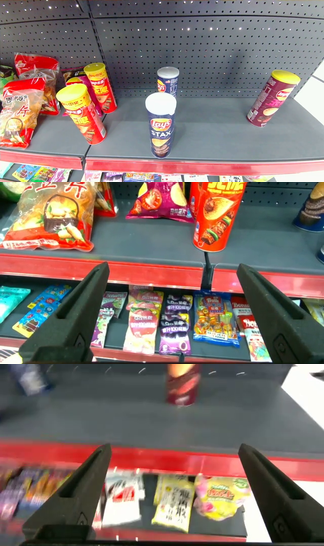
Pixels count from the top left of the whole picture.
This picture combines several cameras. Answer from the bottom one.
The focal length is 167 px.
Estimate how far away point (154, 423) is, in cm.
31.6
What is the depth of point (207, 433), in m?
0.295
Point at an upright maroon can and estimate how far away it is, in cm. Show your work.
Position in the image: (183, 386)
Edges: (166, 384), (198, 384)
Size in the image = 198 - 166 = 32 px
Physical size ~ 6.3 cm
Depth = focal length * physical size / size in the image = 167 * 6.3 / 32 = 32.9 cm
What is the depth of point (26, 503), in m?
0.633
